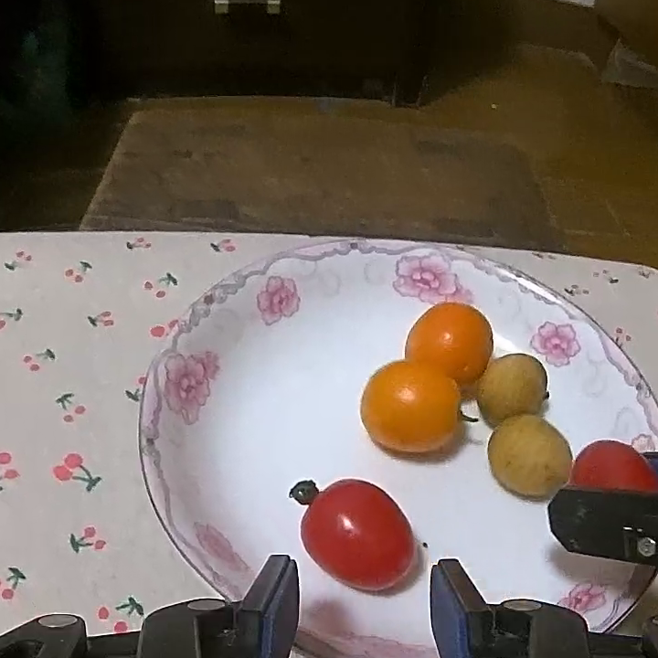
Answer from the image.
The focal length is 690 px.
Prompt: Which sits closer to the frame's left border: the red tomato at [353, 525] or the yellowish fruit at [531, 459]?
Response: the red tomato

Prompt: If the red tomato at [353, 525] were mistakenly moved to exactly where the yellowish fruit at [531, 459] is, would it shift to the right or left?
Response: right

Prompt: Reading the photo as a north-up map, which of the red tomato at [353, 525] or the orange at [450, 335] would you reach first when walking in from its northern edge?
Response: the orange

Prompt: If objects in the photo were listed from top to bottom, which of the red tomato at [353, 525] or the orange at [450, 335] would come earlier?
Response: the orange

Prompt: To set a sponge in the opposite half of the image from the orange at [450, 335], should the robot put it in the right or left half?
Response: left

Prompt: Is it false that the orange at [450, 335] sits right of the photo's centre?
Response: no

